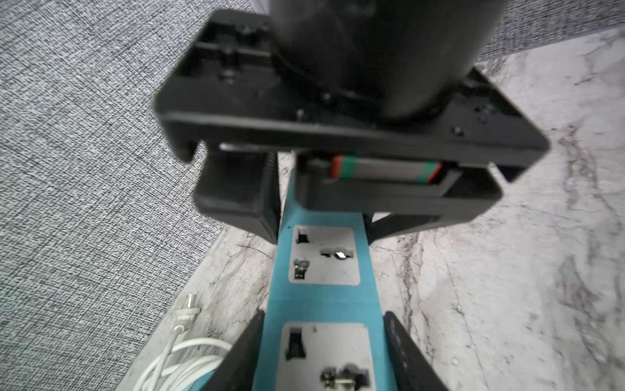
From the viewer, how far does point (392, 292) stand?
0.213 metres

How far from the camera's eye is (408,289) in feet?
0.682

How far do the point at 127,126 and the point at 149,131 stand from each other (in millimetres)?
30

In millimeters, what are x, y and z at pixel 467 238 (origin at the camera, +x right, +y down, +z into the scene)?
(140, 35, 207)

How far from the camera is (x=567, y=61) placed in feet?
0.867

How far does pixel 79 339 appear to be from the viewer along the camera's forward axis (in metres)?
0.336

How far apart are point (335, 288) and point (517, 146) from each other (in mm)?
75

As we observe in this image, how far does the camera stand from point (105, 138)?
1.117ft

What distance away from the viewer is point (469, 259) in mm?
197

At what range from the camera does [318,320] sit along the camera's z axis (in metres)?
0.079

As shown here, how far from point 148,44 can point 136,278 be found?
373mm

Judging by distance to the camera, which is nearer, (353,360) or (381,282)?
(353,360)

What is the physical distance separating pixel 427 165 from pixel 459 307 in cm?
17.3

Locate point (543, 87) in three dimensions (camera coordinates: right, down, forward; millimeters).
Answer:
(267, -126, 261)

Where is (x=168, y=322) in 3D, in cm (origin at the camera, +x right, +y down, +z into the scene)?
(-24.7, 18.8, 35.6)

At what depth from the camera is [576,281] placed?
158 mm

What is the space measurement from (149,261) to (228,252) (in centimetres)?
15.4

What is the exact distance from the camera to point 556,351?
0.145m

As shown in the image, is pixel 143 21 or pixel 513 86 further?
pixel 143 21

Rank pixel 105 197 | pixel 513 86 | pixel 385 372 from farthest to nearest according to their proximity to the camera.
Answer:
1. pixel 105 197
2. pixel 513 86
3. pixel 385 372

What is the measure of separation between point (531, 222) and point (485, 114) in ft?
0.599

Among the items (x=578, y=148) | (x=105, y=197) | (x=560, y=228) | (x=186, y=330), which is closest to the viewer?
(x=560, y=228)

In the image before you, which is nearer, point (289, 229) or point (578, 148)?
point (289, 229)
